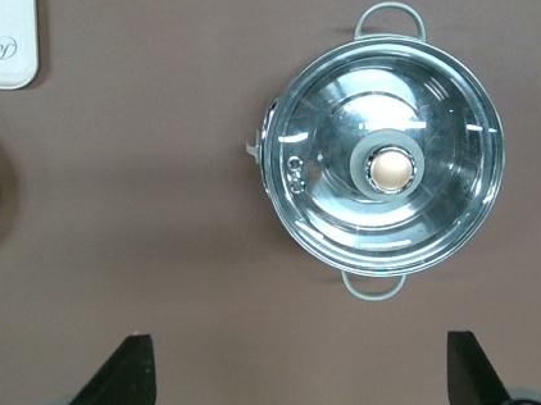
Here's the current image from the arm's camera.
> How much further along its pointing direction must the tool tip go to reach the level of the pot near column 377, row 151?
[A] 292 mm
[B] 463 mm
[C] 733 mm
[A] 292 mm
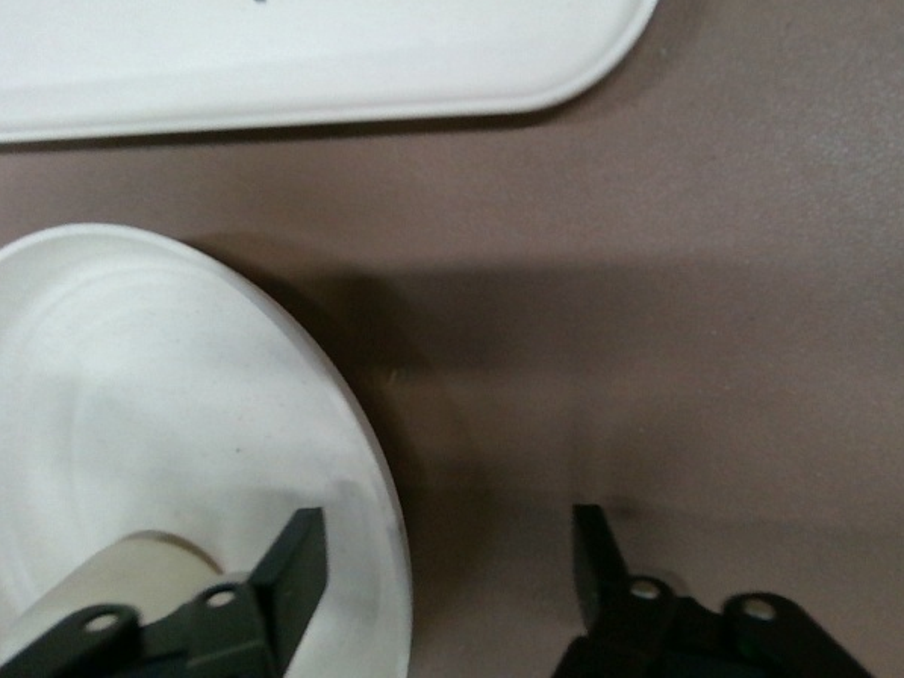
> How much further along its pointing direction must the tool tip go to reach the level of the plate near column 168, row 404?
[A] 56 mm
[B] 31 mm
[B] 31 mm
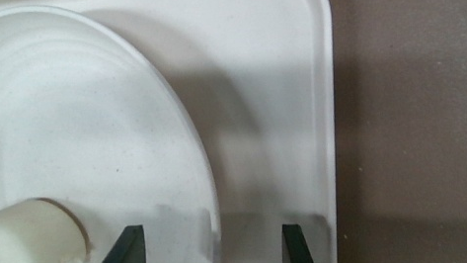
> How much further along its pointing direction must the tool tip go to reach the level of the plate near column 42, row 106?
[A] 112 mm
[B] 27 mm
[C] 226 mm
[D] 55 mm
[D] 55 mm
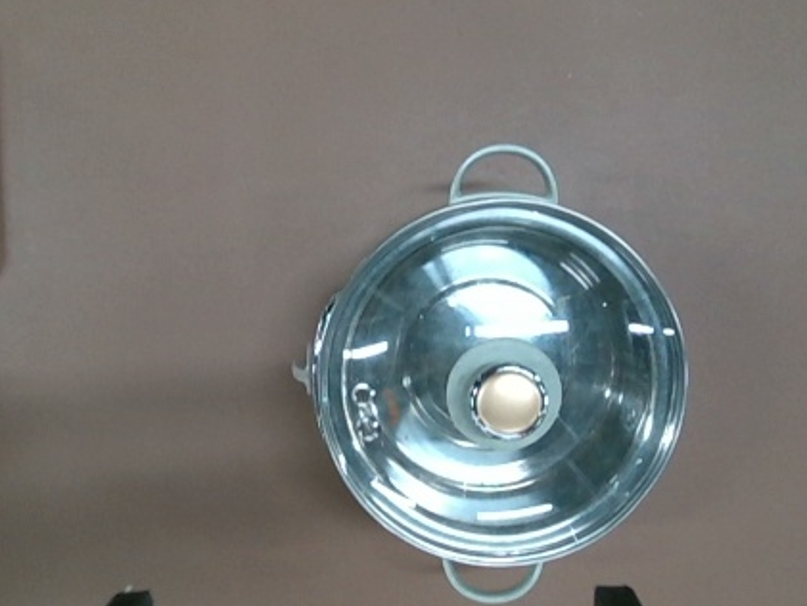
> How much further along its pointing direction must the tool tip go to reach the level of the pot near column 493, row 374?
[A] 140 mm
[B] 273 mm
[B] 273 mm
